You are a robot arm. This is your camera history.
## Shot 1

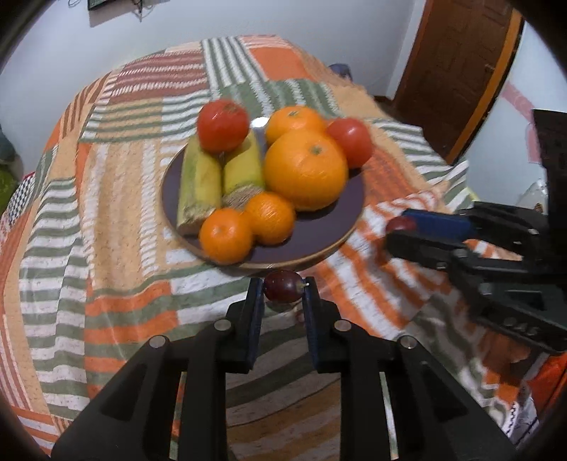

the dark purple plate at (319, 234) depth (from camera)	16 cm
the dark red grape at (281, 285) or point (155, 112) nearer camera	the dark red grape at (281, 285)
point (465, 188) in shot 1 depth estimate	25 cm
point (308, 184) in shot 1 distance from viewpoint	15 cm
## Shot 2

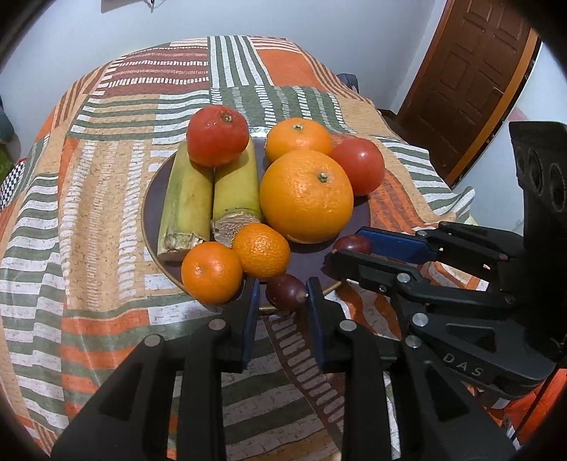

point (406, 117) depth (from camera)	163 cm
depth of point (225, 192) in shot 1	16 cm
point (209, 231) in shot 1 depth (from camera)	13 cm
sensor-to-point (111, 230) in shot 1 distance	15 cm
